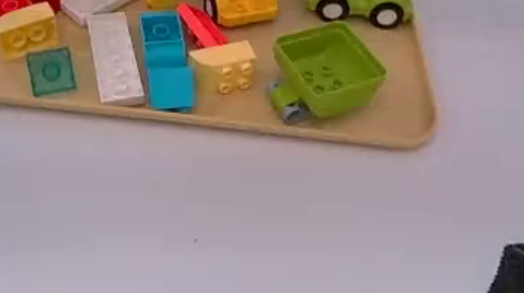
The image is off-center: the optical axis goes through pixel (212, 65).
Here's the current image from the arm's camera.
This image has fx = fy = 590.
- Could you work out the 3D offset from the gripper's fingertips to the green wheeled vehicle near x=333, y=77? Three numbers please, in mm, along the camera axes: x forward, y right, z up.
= (357, 91, 26)
